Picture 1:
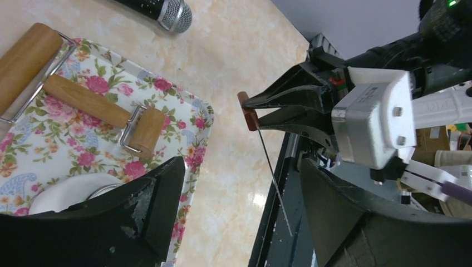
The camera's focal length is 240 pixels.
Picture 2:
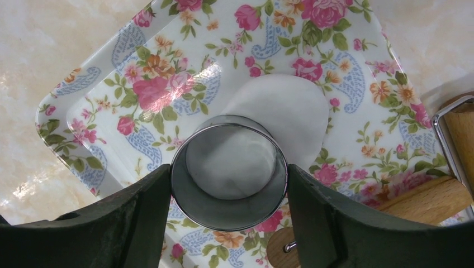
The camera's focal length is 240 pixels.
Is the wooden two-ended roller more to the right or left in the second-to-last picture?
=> Left.
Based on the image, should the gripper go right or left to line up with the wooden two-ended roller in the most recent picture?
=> Right.
